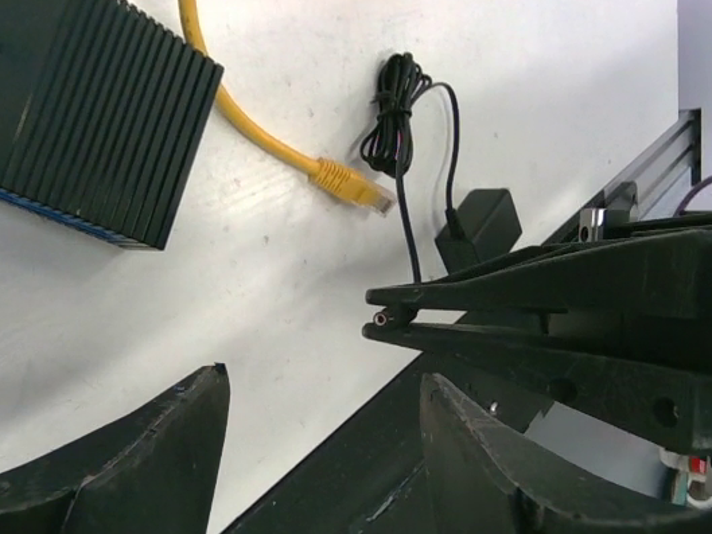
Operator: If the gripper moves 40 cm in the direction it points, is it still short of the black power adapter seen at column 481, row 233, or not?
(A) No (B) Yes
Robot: A
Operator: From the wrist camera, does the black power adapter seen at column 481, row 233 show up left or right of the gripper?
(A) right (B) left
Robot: A
